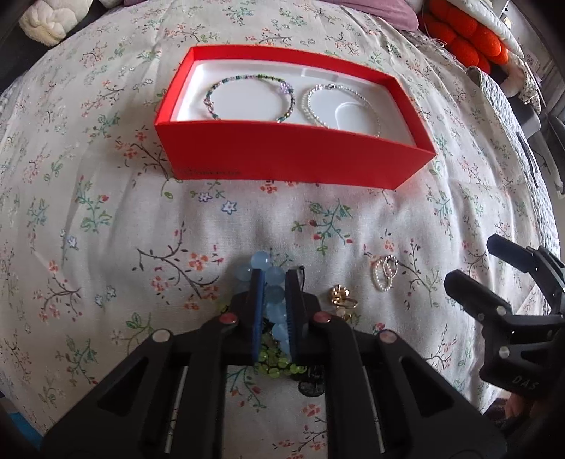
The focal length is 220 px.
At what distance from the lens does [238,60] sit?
135 millimetres

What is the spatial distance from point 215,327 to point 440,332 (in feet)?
0.562

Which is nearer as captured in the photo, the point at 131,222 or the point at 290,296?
the point at 290,296

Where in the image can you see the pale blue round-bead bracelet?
(272,300)

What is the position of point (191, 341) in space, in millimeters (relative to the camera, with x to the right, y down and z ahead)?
(-30, 44, 68)

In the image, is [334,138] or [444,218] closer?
[334,138]

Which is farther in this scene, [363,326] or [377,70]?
[377,70]

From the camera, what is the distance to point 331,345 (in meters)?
0.062

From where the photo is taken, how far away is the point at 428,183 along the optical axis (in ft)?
0.561

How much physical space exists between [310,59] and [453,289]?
0.196 m

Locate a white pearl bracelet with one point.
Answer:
[338,105]

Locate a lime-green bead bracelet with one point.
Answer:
(277, 365)

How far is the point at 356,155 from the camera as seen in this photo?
4.81 inches

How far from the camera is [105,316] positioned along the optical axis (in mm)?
101

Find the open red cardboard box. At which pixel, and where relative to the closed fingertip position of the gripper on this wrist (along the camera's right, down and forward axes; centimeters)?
(290, 155), offset (1.0, -7.4, -0.7)

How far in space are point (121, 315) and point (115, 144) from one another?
13.2 cm

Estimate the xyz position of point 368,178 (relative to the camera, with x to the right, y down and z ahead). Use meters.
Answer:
(0.070, -0.032, 0.148)

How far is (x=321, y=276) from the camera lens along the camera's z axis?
5.18 inches

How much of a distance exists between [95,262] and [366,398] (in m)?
0.161

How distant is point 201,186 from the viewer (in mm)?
141

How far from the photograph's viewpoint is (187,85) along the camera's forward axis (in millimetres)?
120

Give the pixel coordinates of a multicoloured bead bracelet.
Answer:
[247,95]

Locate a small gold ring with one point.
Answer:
(340, 294)
